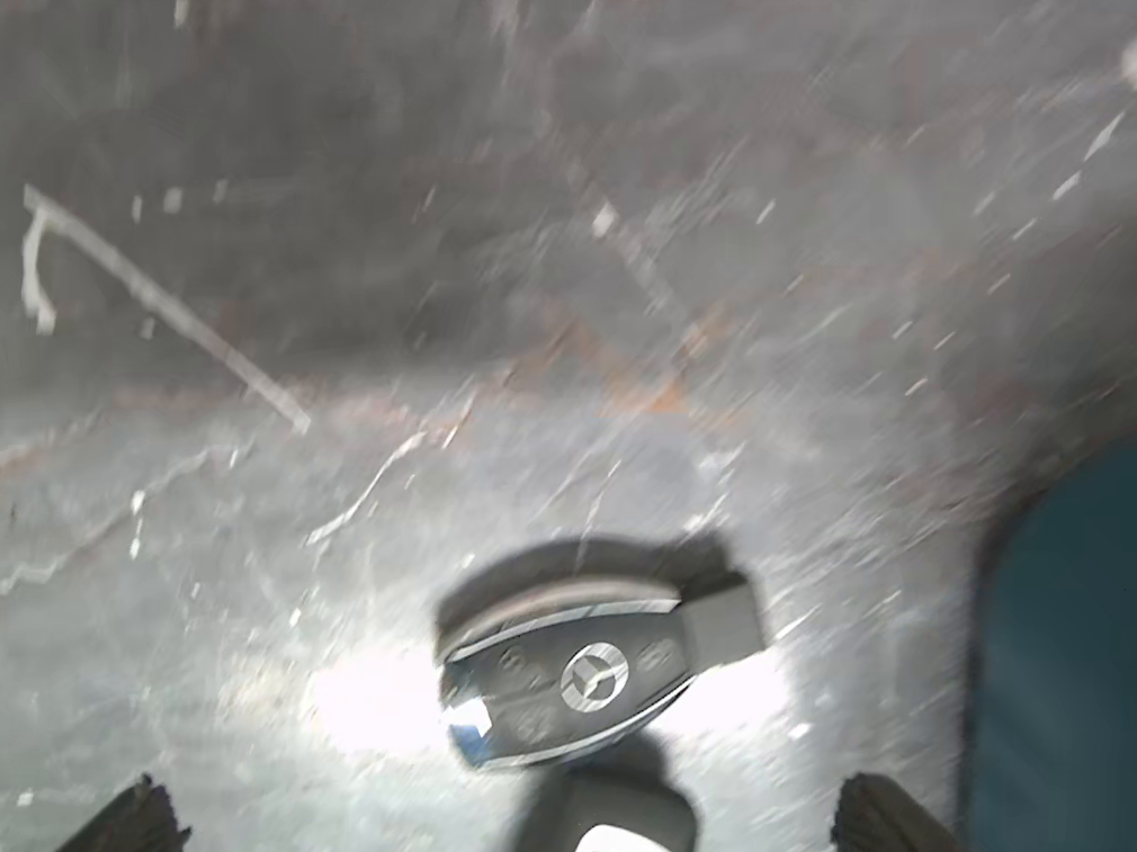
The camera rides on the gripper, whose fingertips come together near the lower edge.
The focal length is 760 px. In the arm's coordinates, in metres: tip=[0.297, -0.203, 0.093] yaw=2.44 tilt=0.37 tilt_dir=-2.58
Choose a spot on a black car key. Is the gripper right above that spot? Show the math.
Black car key: at (564, 667)
Going straight down, the gripper lands at: (467, 614)
Offset right in the image ≈ 0.021 m
Offset up in the image ≈ -0.009 m
Image right, in the arm's axes = (cos(yaw), sin(yaw)) = (cos(2.44), sin(2.44)) = (-0.764, 0.645)
Image up, in the arm's axes = (-sin(yaw), cos(yaw)) = (-0.645, -0.764)
Move = offset right × image right + offset up × image up = 0.021 × (-0.764, 0.645) + (-0.009) × (-0.645, -0.764) = (-0.010, 0.020) m
New position = tip + move = (0.297, -0.203) + (-0.010, 0.020) = (0.287, -0.183) m
Length of the move = √((-0.010)² + 0.020²) = 0.022 m
Lined up (within 0.02 m)? 0.022 ≥ 0.02, so no
